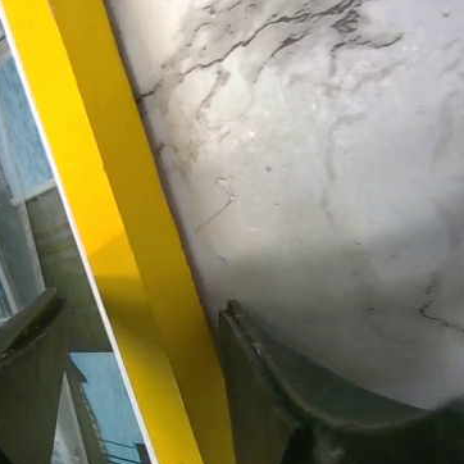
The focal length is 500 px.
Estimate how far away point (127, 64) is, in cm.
14.9
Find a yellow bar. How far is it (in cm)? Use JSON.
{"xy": [58, 23], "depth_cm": 12.8}
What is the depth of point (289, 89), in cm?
12.0
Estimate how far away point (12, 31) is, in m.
0.136
